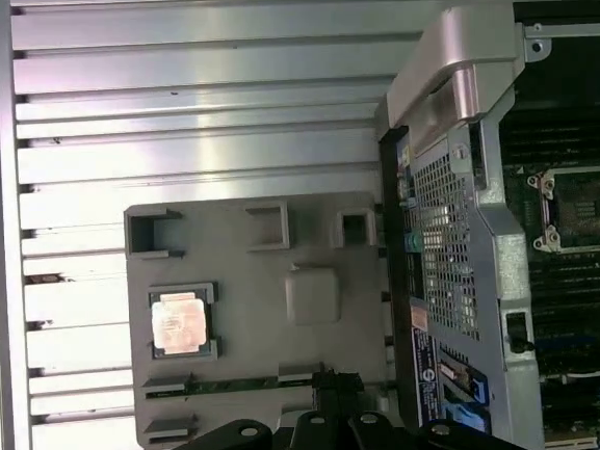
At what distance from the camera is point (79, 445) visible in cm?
35.3

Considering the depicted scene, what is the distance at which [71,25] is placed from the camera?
1.219ft

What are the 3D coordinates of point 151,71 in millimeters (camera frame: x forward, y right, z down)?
(372, -133, -137)

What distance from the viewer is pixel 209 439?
10.2cm

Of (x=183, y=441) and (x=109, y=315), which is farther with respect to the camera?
(x=109, y=315)

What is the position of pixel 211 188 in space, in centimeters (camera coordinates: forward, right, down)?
(36.7, -7.8, -3.2)

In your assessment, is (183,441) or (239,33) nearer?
(183,441)

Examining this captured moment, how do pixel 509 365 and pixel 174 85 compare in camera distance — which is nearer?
pixel 509 365

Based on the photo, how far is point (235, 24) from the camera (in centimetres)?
37.6

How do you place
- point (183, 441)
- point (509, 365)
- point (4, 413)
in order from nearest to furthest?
point (509, 365) → point (183, 441) → point (4, 413)

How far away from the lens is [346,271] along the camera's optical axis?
362 millimetres

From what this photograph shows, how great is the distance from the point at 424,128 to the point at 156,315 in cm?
25.4

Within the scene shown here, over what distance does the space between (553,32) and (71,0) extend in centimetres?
38.7

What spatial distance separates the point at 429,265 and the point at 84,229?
0.292 m

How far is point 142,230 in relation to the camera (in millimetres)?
338

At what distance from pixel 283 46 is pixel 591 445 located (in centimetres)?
44.4

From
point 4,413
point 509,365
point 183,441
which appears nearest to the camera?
point 509,365

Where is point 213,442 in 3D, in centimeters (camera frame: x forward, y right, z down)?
(10.1, -2.1, 5.4)

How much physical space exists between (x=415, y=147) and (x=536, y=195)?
0.448 ft

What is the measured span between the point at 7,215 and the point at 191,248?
16.2cm

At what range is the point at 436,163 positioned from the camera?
27.0cm

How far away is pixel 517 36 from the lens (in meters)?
0.209

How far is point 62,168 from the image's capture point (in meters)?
0.364
